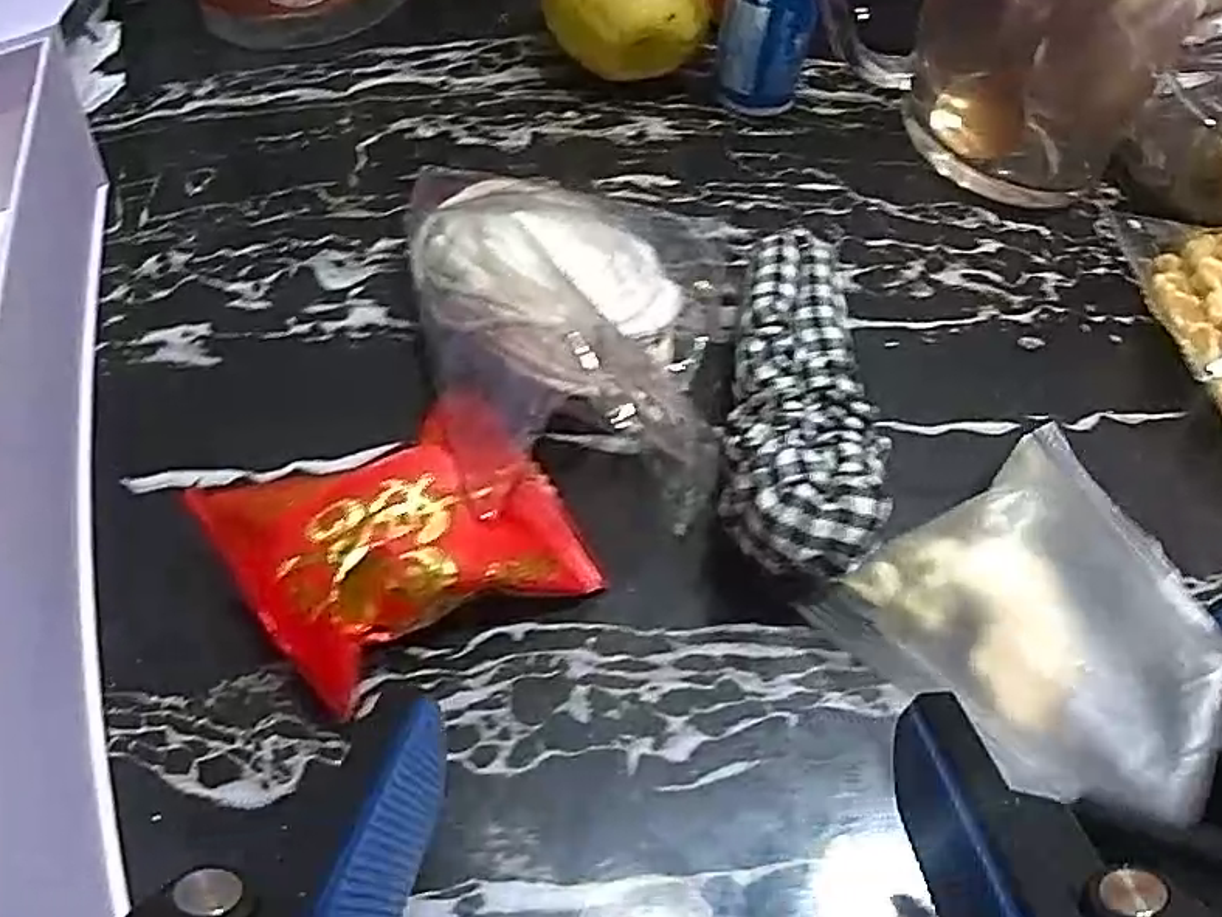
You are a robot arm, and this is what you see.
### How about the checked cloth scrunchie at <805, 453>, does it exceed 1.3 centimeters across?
yes

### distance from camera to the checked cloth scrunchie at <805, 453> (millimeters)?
188 millimeters

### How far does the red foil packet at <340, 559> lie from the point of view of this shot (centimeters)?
16.1 centimeters

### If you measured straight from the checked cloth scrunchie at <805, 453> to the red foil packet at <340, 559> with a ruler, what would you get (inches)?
3.6 inches

